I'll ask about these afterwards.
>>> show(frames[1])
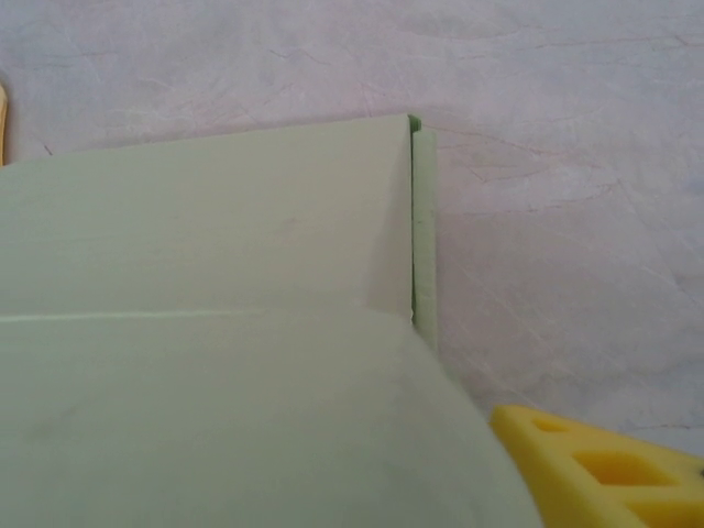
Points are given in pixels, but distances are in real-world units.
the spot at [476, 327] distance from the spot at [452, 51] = 115mm
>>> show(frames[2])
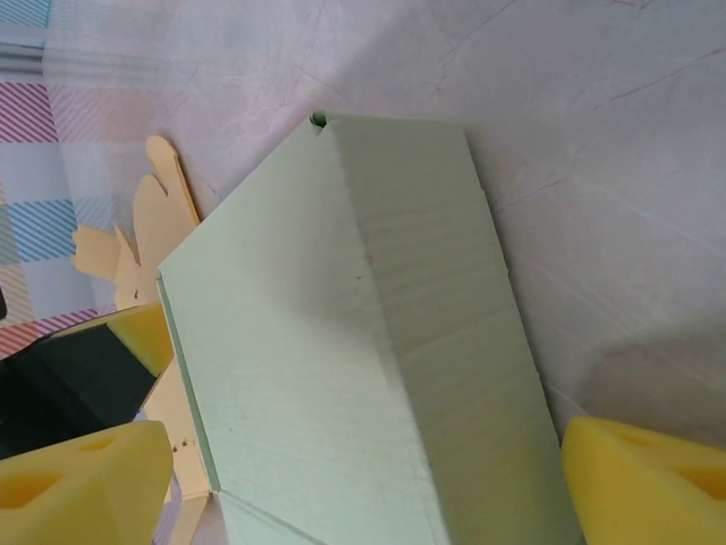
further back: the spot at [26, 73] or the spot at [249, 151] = the spot at [26, 73]
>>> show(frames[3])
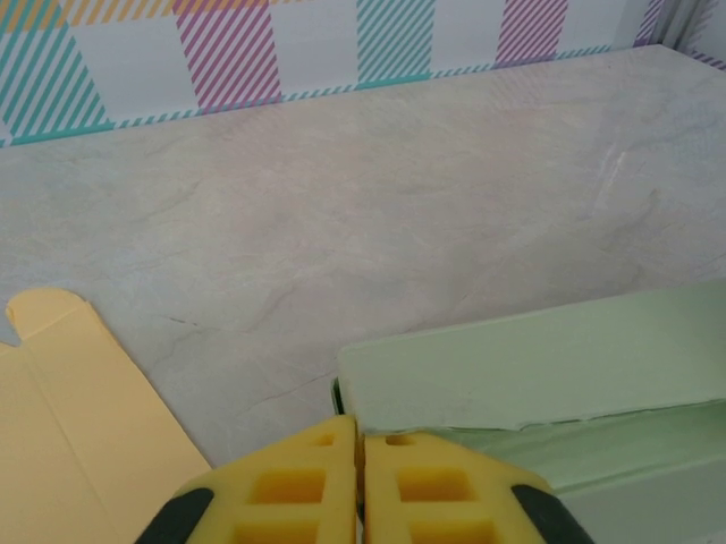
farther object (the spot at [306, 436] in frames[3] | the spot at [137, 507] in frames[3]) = the spot at [137, 507] in frames[3]
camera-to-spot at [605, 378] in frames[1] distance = 132mm
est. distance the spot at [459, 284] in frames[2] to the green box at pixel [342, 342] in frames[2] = 28mm
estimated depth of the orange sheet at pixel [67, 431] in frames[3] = 205mm
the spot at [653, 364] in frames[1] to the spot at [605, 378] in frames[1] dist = 15mm
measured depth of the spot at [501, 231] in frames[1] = 152mm
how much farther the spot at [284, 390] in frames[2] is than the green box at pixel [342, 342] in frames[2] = 26mm
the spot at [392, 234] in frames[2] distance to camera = 86mm
